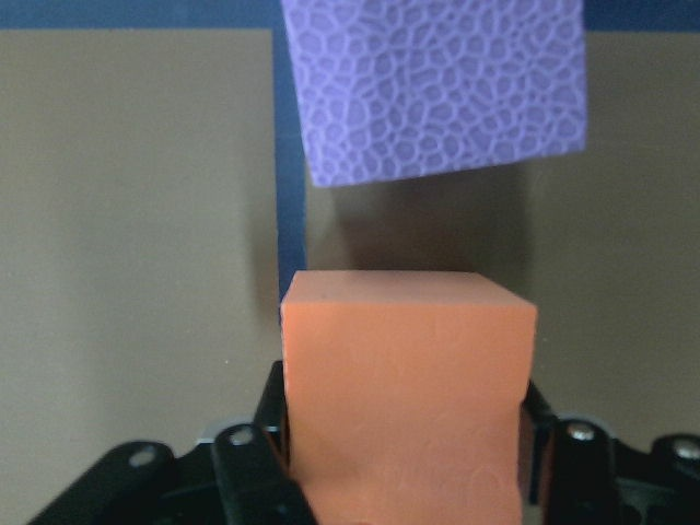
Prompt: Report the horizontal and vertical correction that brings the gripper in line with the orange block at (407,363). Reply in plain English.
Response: In the plane at right angles to the fingers, the tool must move to align with the orange block at (407,363) by 0.001 meters right and 0.020 meters up.

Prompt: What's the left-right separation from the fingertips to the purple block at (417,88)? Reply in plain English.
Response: The side offset from the fingertips to the purple block at (417,88) works out to 0.001 meters right.

